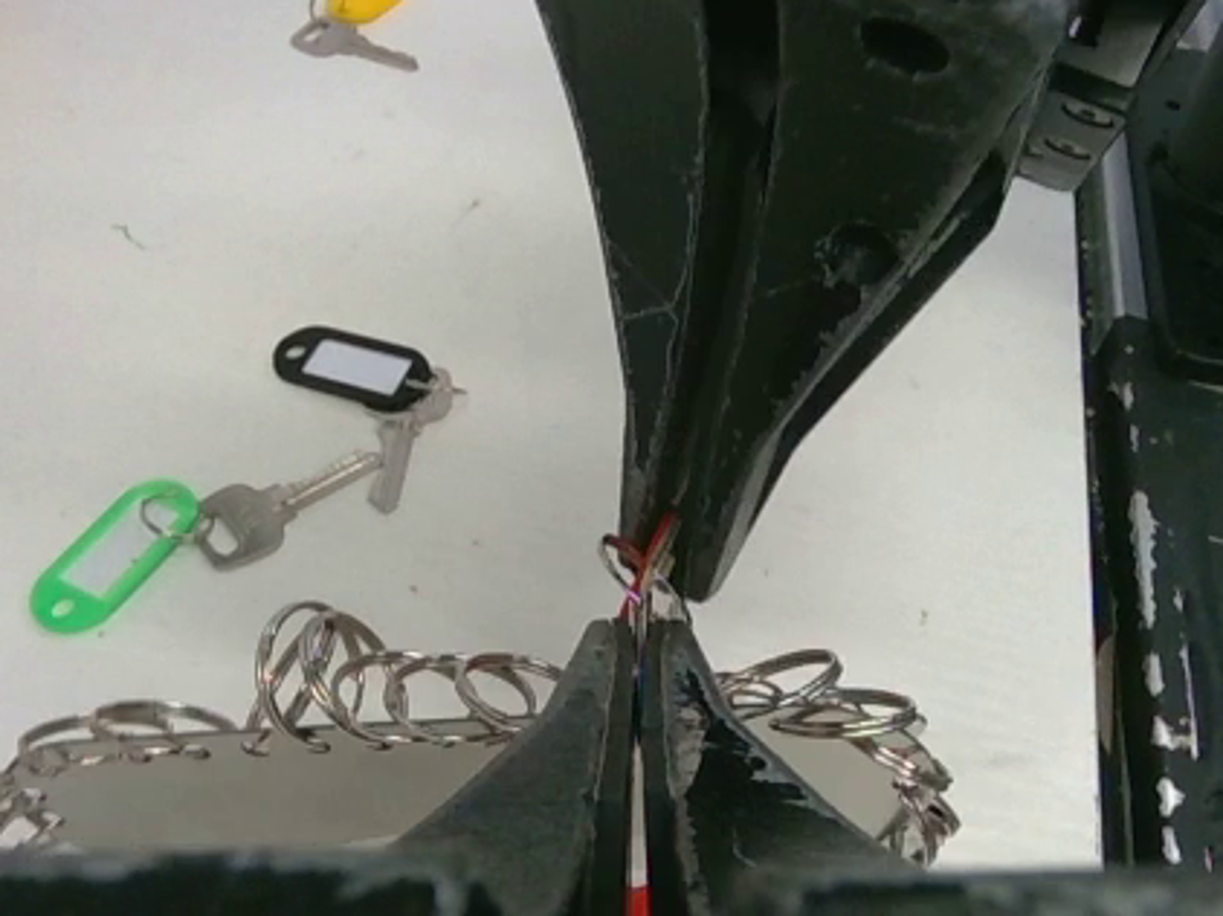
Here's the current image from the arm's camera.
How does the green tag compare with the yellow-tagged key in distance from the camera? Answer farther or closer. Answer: closer
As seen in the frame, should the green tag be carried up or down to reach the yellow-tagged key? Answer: up
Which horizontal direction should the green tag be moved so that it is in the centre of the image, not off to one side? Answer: right
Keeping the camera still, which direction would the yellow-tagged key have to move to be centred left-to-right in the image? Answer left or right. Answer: right
